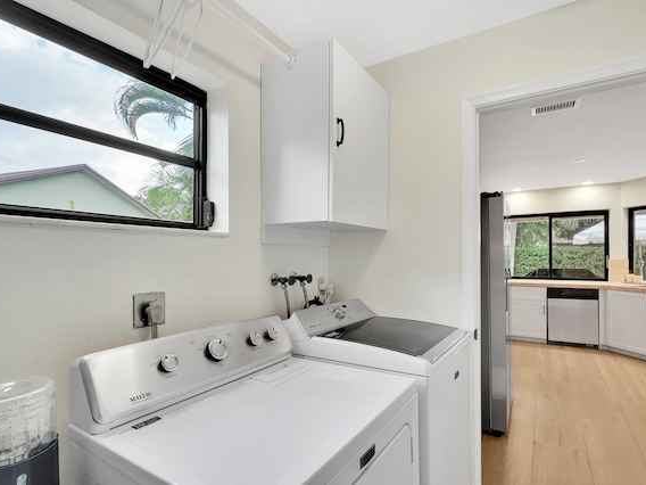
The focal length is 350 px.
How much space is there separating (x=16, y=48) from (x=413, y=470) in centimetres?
174

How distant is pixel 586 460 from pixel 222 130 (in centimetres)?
294

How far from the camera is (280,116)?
161 cm

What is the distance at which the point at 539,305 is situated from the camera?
507cm

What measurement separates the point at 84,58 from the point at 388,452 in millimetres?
1555

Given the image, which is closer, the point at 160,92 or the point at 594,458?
the point at 160,92

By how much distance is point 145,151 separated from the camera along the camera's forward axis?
1343 mm

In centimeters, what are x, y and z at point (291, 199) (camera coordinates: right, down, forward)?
(-14, -19, 156)

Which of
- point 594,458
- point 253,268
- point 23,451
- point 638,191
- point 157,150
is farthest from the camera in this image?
point 638,191

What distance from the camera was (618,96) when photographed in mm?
2340

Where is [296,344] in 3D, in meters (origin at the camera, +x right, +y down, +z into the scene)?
(-0.11, 0.43, 1.47)

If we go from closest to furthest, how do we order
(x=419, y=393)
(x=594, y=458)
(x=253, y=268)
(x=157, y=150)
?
(x=419, y=393) → (x=157, y=150) → (x=253, y=268) → (x=594, y=458)

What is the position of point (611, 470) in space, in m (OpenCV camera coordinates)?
(1.78, 1.40, 2.11)

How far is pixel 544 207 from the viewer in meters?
5.62

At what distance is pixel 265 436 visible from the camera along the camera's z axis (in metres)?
0.80

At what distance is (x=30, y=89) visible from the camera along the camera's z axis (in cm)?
105

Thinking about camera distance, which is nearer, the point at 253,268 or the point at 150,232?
the point at 150,232

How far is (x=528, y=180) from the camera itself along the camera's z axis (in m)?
4.87

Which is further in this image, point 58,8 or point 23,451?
point 58,8

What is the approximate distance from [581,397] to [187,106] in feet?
13.0

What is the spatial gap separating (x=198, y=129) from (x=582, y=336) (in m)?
5.61

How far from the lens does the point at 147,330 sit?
1.22 meters

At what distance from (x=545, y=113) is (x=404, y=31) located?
58.9 inches
